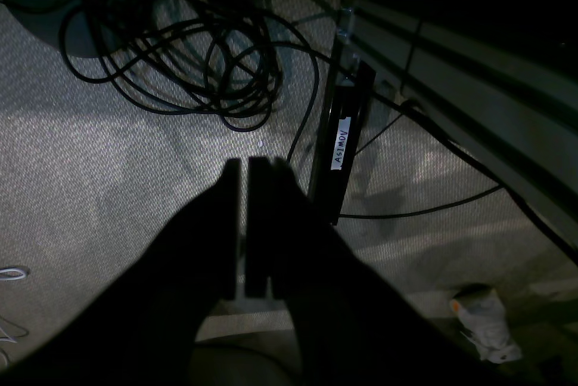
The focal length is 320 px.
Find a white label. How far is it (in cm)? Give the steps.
Position in the image: (343, 129)
Edge pixels: (336, 169), (345, 118)
Size in the image = √((345 - 336)² + (169 - 118)²) = 52 px
Physical size ≈ 10.1 cm
Distance from the camera = focal length × physical size / size in the image = 320 × 10.1 / 52 = 62.2 cm
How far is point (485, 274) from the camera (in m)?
0.937
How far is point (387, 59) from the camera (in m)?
0.359
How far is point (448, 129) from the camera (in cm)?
24.9
